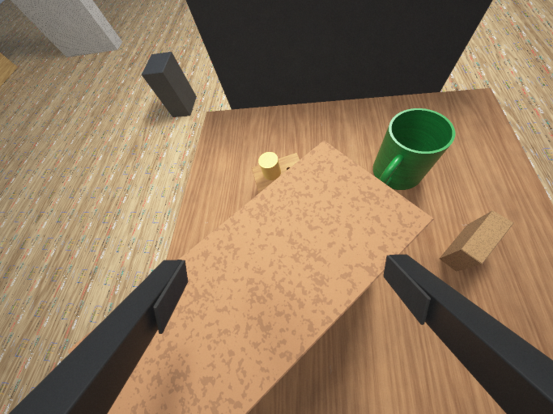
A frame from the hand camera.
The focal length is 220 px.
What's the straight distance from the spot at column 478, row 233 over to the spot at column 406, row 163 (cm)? 10.8
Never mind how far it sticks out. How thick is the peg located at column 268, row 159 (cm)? 2.7
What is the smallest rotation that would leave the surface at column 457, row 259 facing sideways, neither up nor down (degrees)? 0
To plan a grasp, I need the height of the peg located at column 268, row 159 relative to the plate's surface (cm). 3.2
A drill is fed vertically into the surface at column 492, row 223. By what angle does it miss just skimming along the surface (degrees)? 90
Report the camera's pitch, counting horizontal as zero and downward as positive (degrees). 65
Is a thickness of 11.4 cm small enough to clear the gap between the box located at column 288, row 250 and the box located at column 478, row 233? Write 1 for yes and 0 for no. 0
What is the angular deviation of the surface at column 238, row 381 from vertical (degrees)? 90
